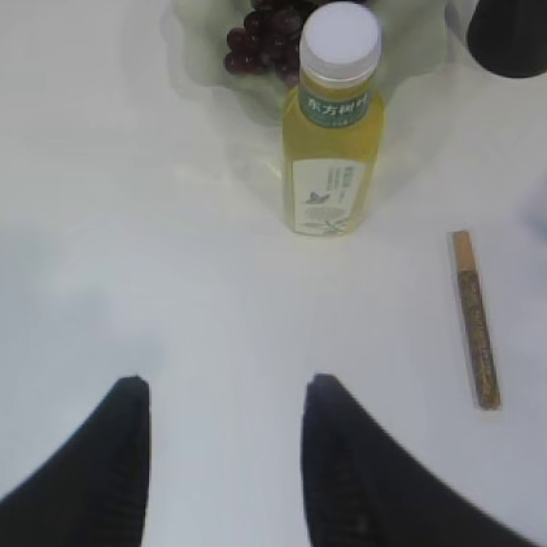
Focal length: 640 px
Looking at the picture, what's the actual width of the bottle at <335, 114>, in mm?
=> 58
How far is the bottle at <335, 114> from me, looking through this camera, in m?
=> 0.355
